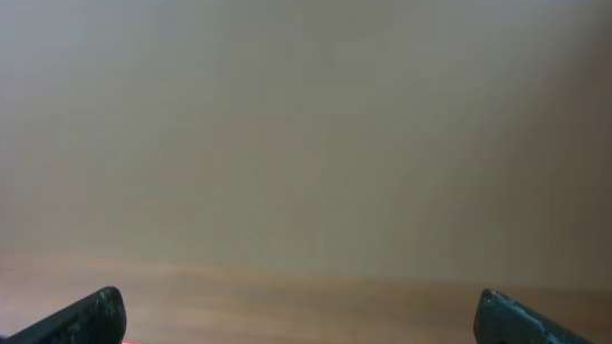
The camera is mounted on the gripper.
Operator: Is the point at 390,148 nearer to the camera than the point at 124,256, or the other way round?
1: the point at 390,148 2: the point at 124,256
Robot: 1
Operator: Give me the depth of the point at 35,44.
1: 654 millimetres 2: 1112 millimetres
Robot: 1
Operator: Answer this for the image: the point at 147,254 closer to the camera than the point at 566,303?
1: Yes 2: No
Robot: 2
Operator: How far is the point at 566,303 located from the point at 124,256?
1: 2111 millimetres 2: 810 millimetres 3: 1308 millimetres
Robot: 2
